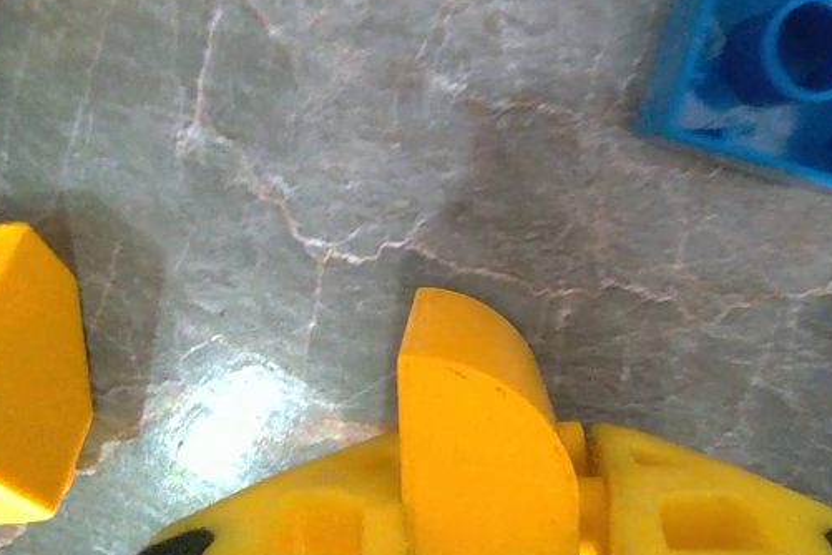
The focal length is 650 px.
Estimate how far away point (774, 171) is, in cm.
8.4
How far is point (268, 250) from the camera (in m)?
0.10
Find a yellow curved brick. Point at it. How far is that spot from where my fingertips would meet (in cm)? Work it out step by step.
Where the fingertips would meet: pixel (517, 459), depth ≈ 9.3 cm
Yellow curved brick: pixel (472, 379), depth ≈ 7.0 cm
Forward = object depth − fingertip depth = 7.0 − 9.3 = -2.3 cm
Right of the fingertips ≈ -0.5 cm
Down from the fingertips ≈ -1.8 cm
Total distance = √(forward² + right² + down²) = √((-2.3)² + (-0.5)² + (-1.8)²) = 3.0 cm
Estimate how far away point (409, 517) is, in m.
0.07
